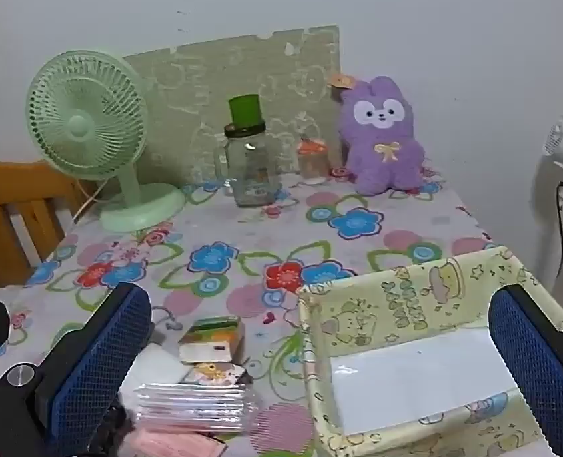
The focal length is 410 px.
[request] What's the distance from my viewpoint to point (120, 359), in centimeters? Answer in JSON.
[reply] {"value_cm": 9.3}
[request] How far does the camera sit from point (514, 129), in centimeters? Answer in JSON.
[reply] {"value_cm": 76.7}
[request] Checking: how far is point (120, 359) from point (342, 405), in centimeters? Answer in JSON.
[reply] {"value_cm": 28.0}
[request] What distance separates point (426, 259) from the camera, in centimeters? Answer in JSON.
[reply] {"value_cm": 50.4}
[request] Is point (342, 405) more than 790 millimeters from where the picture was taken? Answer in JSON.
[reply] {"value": false}
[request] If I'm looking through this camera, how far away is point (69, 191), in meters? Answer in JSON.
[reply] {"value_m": 0.823}
